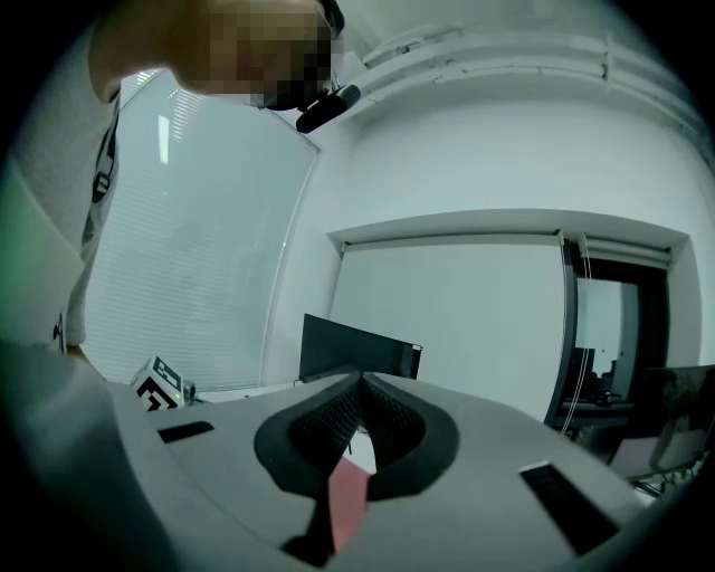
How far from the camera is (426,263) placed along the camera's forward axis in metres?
0.90

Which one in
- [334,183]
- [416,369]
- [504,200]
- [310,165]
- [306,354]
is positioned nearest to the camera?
[416,369]

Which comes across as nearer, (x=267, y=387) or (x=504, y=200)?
(x=504, y=200)

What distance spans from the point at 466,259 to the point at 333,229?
88.9 cm

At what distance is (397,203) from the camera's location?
0.91m

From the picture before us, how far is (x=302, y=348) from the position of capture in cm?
87.2

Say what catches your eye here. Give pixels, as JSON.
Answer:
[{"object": "mat", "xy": [349, 498]}]

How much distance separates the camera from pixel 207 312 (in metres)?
0.69

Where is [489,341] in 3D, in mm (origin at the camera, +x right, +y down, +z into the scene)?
(591, 248, 631)

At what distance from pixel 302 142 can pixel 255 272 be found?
101.7 cm

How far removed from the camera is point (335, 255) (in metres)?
1.30

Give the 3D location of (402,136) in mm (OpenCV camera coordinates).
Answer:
(343, -1178, 1048)

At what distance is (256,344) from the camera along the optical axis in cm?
89.2

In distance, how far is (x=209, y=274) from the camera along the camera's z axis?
689mm

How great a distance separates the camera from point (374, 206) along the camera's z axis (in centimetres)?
101.0

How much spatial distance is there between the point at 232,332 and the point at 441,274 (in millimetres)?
1175

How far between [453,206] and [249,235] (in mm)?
1086

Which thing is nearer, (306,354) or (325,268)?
(306,354)
